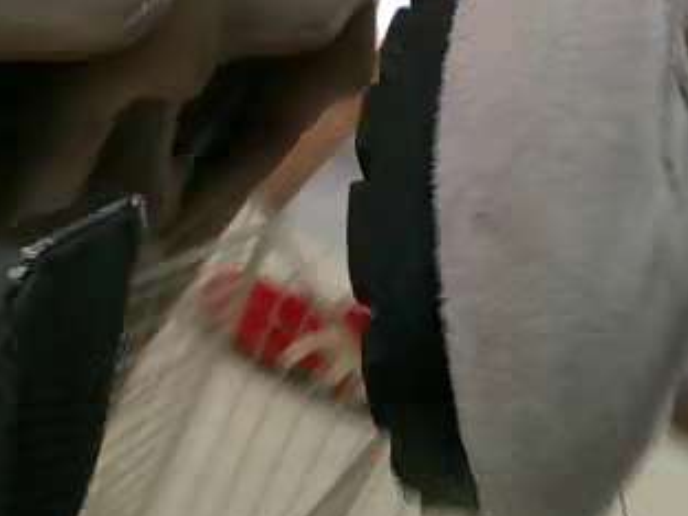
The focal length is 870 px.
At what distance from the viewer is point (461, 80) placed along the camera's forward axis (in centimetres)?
8.5

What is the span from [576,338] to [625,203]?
1.4 cm

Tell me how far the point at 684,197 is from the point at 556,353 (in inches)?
0.85

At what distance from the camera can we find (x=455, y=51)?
0.09m

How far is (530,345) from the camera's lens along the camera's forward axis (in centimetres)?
8.3

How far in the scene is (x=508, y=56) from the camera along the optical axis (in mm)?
84

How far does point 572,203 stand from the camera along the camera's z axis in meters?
0.08

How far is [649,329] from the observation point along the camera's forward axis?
0.282 feet

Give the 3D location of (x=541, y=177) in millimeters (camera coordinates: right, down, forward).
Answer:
(19, -8, 81)

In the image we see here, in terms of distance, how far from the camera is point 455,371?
0.282 feet

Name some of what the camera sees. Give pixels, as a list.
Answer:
- black lugged sole (406,270)

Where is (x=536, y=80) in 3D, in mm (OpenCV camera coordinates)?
(19, -17, 82)

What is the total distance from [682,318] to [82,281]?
0.06 m

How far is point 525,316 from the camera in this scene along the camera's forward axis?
0.08 m
